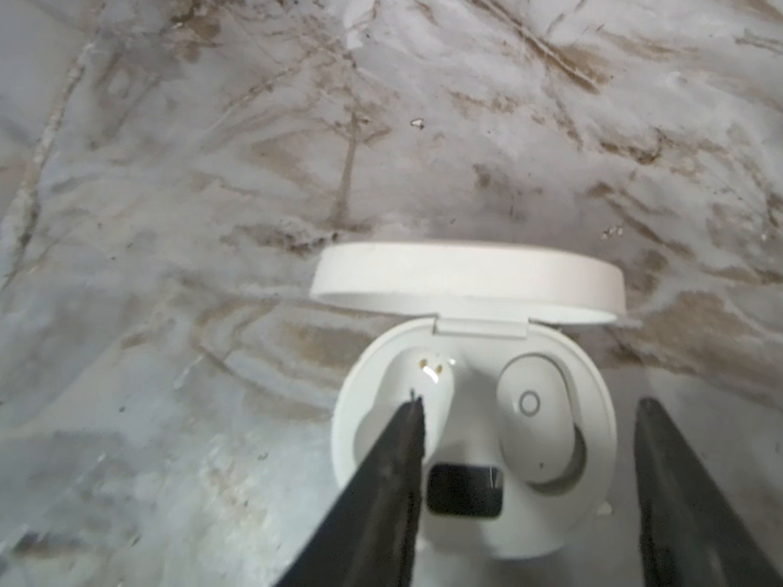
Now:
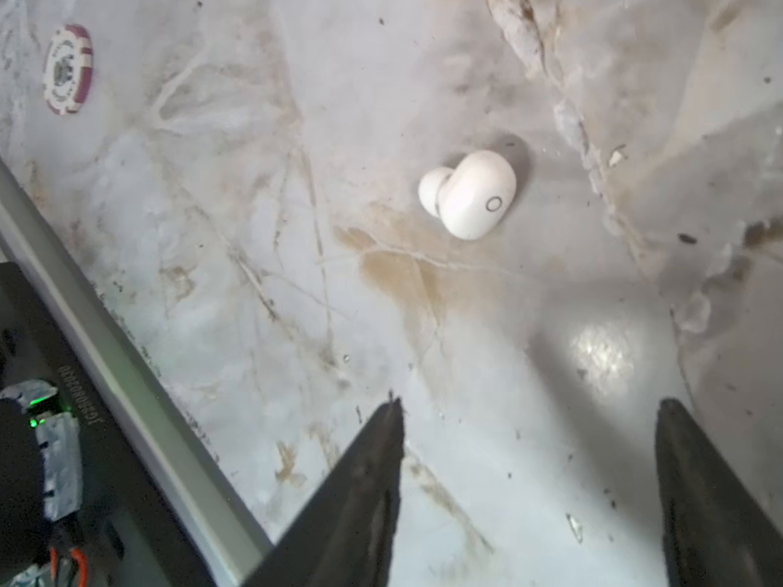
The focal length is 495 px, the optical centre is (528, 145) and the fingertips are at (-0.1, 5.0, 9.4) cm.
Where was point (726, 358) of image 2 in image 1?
out of view
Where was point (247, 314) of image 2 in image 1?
out of view
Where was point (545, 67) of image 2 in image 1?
[1, 294]
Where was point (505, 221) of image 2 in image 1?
out of view
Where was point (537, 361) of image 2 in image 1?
out of view
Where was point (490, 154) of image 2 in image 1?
out of view
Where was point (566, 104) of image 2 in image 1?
out of view
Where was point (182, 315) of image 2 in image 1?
out of view
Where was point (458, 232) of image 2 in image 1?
out of view
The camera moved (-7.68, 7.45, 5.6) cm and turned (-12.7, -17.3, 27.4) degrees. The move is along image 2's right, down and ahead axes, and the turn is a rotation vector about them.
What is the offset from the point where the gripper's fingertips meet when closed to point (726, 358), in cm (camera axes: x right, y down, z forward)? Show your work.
Same point in image 1: out of view, so can't triangulate
Depth by eye ≈ 10.3 cm
Right of the camera ≈ 4.1 cm
Down from the camera ≈ 4.2 cm
From the fingertips = (right, down, depth) - fingertips = (4.1, 4.2, 10.3) - (-0.1, 5.0, 9.4) = (4.2, -0.8, 0.9) cm
Between the fingers? maybe
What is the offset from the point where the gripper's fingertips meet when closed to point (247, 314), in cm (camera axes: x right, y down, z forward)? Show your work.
Same point in image 1: out of view, so can't triangulate
Depth by eye ≈ 17.0 cm
Right of the camera ≈ -9.7 cm
Down from the camera ≈ 5.5 cm
From the fingertips = (right, down, depth) - fingertips = (-9.7, 5.5, 17.0) - (-0.1, 5.0, 9.4) = (-9.6, 0.5, 7.6) cm
Between the fingers? no
